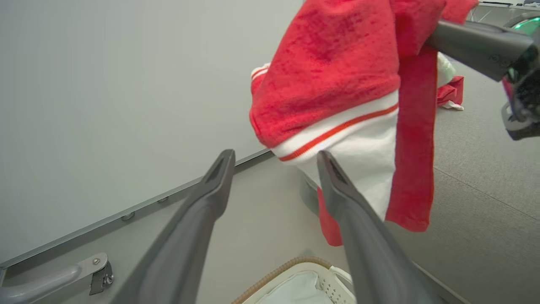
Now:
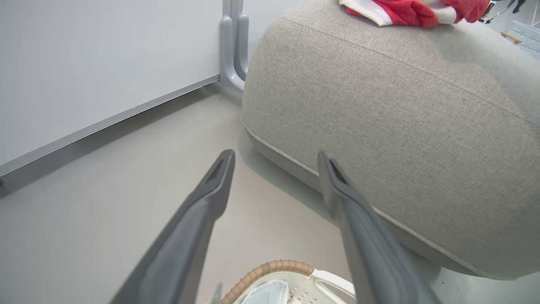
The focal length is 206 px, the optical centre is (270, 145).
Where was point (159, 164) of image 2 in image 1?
[246, 199]
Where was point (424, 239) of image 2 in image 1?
[428, 272]
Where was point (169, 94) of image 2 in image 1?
[255, 155]
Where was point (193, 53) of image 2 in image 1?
hidden
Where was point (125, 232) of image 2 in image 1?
[226, 239]
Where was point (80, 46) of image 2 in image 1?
[216, 133]
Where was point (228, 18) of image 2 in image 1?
hidden
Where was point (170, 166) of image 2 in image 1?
[253, 202]
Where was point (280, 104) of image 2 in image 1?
hidden
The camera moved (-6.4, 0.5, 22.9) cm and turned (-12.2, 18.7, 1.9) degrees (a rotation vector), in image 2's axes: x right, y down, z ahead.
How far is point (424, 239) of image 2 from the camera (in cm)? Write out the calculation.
Same point in image 1: (428, 272)
Lens distortion: too large to triangulate
Depth by eye ≈ 32.0 cm
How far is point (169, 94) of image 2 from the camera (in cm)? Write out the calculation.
Same point in image 1: (255, 155)
Lens distortion: small
With the camera's turn undone = (255, 155) rotated by (12.2, -18.7, -1.9) degrees = (182, 111)
Shift in y = 111 - 94 = 17 px
Pixels from centre = 111 - 145 = -34 px
Depth = (focal length * move down - pixels from centre * move ahead) / shift = (206 * 0.5 - (-34) * 22.9) / 17 = (103 - (-778.6)) / 17 = 881.6 / 17 = 51.9 cm
